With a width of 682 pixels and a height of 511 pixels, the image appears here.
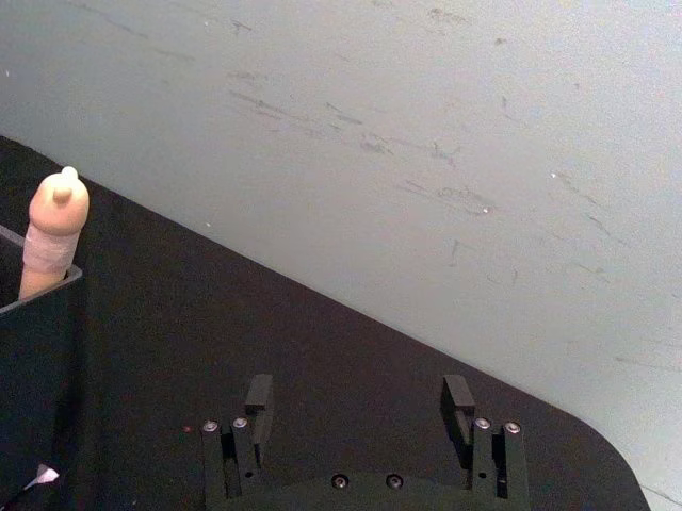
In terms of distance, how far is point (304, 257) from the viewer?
0.454 meters

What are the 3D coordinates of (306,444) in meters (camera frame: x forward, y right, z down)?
(0.293, -0.023, 0.133)

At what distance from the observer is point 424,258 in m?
0.415

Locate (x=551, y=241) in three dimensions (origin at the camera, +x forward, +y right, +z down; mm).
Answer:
(375, 191, -13)

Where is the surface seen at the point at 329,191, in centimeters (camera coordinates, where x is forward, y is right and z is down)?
(41.9, -0.9, -6.5)

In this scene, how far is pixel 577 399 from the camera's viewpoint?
421mm

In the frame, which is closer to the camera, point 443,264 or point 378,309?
point 443,264

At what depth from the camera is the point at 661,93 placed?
0.314 m

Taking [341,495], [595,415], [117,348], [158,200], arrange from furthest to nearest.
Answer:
[158,200] → [595,415] → [117,348] → [341,495]

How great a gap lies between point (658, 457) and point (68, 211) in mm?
541

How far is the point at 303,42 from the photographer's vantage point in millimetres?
377

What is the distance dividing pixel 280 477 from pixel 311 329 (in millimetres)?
143

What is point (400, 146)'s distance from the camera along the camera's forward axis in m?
0.385

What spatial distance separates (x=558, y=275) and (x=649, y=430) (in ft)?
0.620

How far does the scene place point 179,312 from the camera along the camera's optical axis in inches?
13.98

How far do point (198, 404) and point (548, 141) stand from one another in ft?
1.122

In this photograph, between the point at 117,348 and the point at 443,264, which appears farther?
the point at 443,264

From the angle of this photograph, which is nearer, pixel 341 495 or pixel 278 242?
pixel 341 495

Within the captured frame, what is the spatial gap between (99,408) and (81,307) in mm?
99

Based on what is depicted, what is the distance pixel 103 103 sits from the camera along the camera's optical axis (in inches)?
18.09

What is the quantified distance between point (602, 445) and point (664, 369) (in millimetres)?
91

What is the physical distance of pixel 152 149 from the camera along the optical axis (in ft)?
1.515

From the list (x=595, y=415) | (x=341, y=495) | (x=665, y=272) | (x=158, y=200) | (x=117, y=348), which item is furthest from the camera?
(x=158, y=200)
